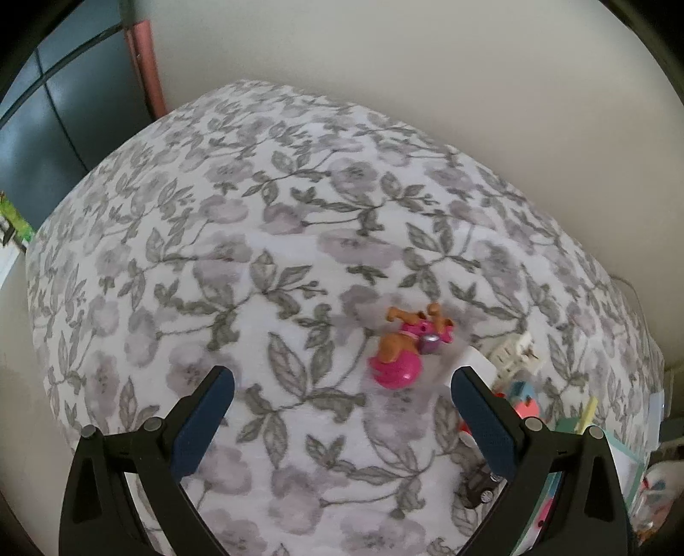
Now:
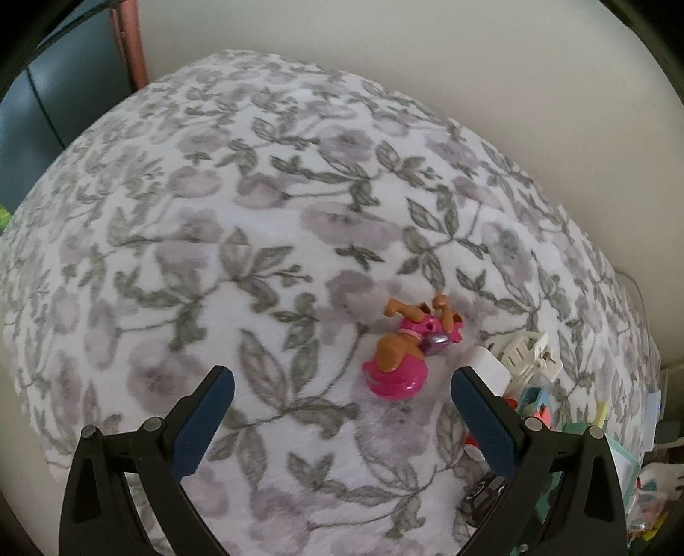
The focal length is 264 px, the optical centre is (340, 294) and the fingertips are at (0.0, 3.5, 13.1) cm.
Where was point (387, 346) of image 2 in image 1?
[387, 342]
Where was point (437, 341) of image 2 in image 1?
[429, 340]
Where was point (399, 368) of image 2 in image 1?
[397, 361]
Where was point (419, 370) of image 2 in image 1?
[414, 363]
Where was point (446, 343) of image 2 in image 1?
[437, 342]
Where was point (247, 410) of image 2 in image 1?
[273, 399]
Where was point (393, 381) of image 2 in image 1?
[393, 372]
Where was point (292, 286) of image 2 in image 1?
[312, 298]
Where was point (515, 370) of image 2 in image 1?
[502, 366]
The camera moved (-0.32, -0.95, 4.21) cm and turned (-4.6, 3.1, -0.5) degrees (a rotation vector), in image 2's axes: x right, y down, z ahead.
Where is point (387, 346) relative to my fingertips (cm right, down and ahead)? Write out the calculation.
In image 1: (387, 342)
Lens distortion: small
Without the rotation = (387, 342) rotated by (4.6, -3.1, 0.5) degrees = (372, 320)
Parallax in y = 320 - 346 = -26 px
Pixels from centre = 320 - 294 = 26 px
Depth = (focal length × move down - pixels from centre × move ahead) / parallax = (264 × (-0.95) - 26 × 4.21) / (-26) = (-250.8 - 109.46) / (-26) = -360.26 / (-26) = 13.9 cm
Right of the camera = (x - centre x) × depth / focal length = (387 - 340) × 13.9 / 264 = 2.5 cm
Down from the camera = (y - centre y) × depth / focal length = (346 - 294) × 13.9 / 264 = 2.7 cm
From the fingertips = (right, down, depth) - fingertips = (2.5, 2.7, 13.9) - (0.0, 3.5, 13.1) = (2.5, -0.8, 0.8) cm
Between the fingers? maybe
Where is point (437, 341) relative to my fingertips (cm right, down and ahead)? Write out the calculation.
In image 1: (429, 340)
Lens distortion: small
Without the rotation = (429, 340) rotated by (4.6, -3.1, 0.5) degrees = (412, 319)
Parallax in x = 412 - 437 = -25 px
Pixels from centre = 412 - 340 = 72 px
Depth = (focal length × move right - pixels from centre × move ahead) / parallax = (264 × (-0.32) - 72 × 4.21) / (-25) = (-84.48 - 303.12) / (-25) = -387.6 / (-25) = 15.5 cm
Right of the camera ≈ 6.1 cm
Down from the camera ≈ 3.0 cm
From the fingertips = (right, down, depth) - fingertips = (6.1, 3.0, 15.5) - (0.0, 3.5, 13.1) = (6.1, -0.5, 2.4) cm
Between the fingers? no
